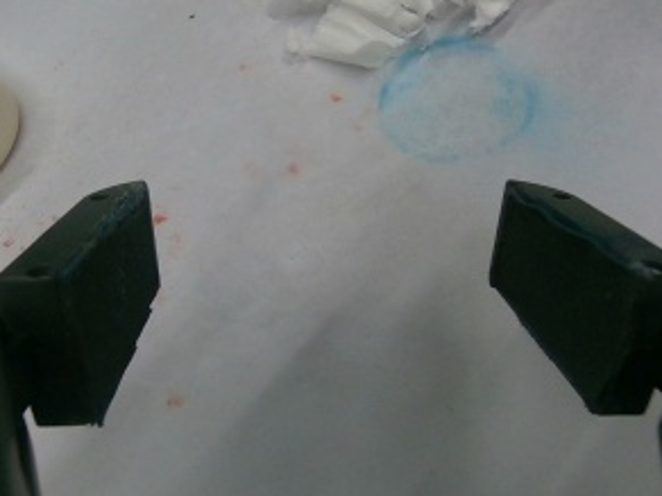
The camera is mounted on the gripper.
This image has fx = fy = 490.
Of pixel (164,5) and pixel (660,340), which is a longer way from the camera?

pixel (164,5)

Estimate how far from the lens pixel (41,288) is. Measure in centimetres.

approx. 6.8 cm

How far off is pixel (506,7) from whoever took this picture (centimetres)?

approx. 15.9 cm

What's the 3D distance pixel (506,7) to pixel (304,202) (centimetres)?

approx. 9.1 cm

